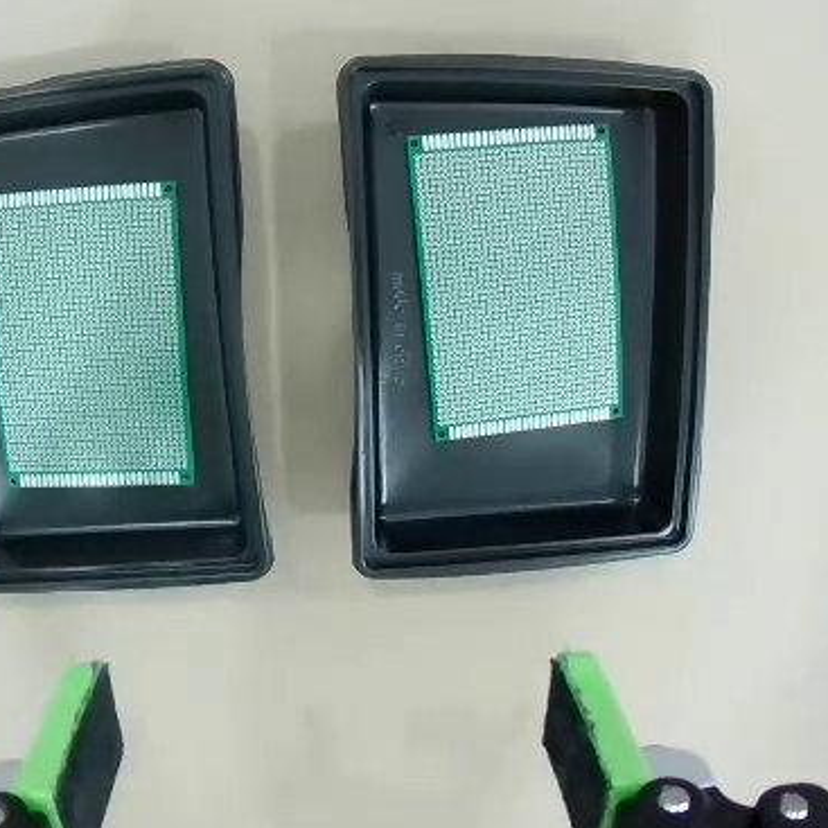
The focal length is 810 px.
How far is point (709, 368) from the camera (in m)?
0.321
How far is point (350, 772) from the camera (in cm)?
37.4
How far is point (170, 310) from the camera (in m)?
0.303
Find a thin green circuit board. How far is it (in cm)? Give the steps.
Location: (515, 206)
Edge pixels: (508, 129), (535, 430)
Apparent size = sqrt((535 - 508)**2 + (430 - 129)**2) = 302 px
True size ~ 12.1 cm
Distance = focal length * true size / apparent size = 810 * 12.1 / 302 = 32.5 cm
